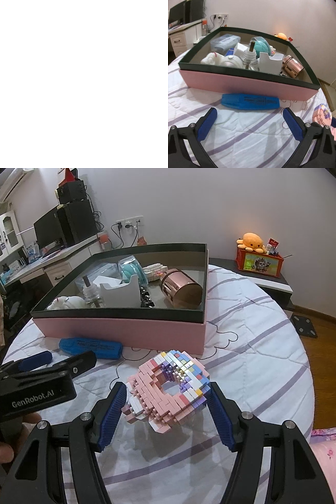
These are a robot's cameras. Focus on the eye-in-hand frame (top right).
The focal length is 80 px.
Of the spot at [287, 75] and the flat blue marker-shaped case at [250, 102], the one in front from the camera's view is the flat blue marker-shaped case at [250, 102].
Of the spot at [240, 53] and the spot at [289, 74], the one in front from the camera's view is the spot at [240, 53].
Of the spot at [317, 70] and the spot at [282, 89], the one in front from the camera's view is the spot at [282, 89].
